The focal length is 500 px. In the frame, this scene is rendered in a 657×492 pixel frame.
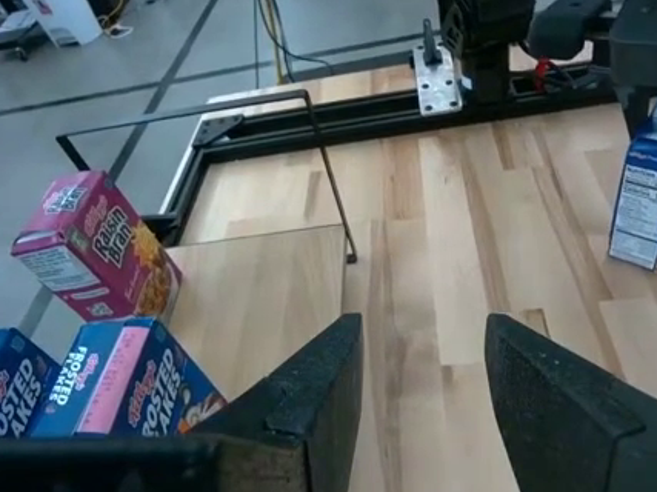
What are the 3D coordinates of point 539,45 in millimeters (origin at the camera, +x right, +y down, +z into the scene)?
(145, -138, 329)

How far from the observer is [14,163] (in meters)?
2.70

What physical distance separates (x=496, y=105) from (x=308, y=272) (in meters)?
0.32

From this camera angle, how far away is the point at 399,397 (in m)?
0.37

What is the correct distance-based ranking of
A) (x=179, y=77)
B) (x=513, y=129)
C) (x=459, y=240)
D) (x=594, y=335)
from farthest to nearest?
(x=179, y=77)
(x=513, y=129)
(x=459, y=240)
(x=594, y=335)

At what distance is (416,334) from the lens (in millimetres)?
406

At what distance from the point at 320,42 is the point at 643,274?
2864 millimetres

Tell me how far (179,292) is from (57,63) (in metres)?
3.84

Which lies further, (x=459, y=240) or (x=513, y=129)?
(x=513, y=129)

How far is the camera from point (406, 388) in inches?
14.77

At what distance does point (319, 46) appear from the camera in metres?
2.91

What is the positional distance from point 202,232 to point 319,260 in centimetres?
19.4

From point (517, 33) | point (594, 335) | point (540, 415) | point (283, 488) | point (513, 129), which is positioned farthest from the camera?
point (513, 129)

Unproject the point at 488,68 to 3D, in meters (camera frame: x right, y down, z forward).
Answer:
(0.182, -0.202, 0.550)

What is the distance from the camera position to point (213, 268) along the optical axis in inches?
18.00

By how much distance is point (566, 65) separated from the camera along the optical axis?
1.957 ft

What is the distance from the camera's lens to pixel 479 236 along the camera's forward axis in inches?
18.22

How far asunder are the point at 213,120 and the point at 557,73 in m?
0.45

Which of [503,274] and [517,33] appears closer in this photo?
[503,274]

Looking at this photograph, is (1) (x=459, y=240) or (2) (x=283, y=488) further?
(1) (x=459, y=240)

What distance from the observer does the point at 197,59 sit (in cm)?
316.8

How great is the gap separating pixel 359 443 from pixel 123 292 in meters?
0.20

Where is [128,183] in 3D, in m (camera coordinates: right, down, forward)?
(-0.876, -0.275, 2.293)
